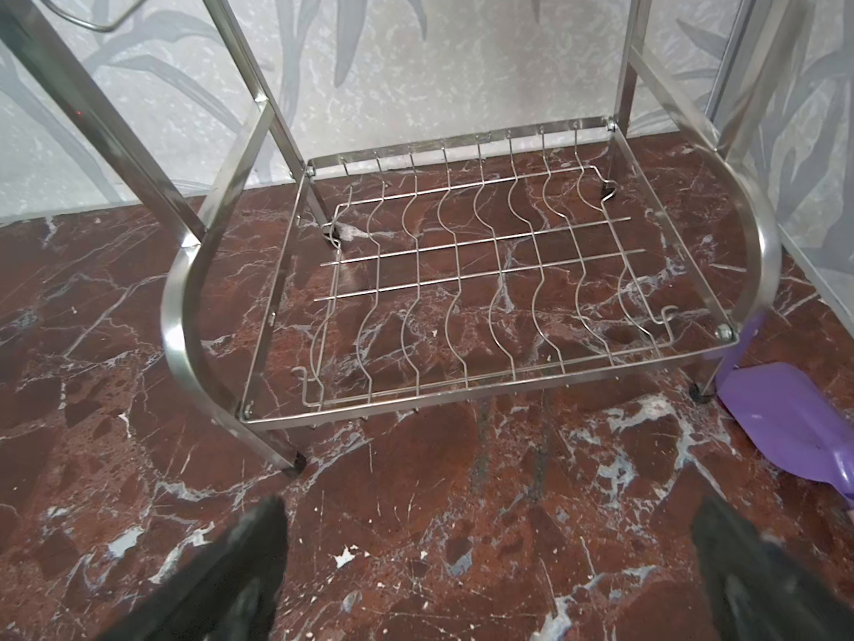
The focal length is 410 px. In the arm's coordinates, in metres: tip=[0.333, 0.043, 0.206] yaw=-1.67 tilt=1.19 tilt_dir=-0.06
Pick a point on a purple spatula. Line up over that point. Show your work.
Purple spatula: at (792, 418)
Where the gripper would land: (515, 608)
Offset right in the picture ≈ 0.196 m
Offset up in the picture ≈ 0.093 m
Picture right, in the arm's axes = (cos(yaw), sin(yaw)) = (cos(-1.67), sin(-1.67)) = (-0.099, -0.995)
Picture up, in the arm's axes = (-sin(yaw), cos(yaw)) = (0.995, -0.099)
Move = offset right × picture right + offset up × picture up = 0.196 × (-0.099, -0.995) + 0.093 × (0.995, -0.099) = (0.073, -0.204) m
Goal = tip + move = (0.333, 0.043) + (0.073, -0.204) = (0.406, -0.161) m
Length of the move = √(0.073² + (-0.204)²) = 0.217 m
Lined up before moving (within 0.02 m)? 0.217 ≥ 0.02, so no
